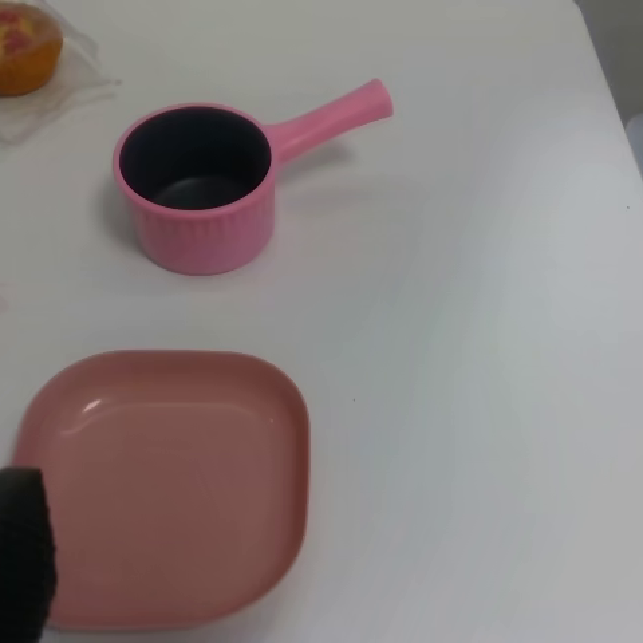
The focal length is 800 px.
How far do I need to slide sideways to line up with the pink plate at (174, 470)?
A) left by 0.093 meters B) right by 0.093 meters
A)
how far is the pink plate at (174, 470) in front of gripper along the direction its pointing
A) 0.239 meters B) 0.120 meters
A)
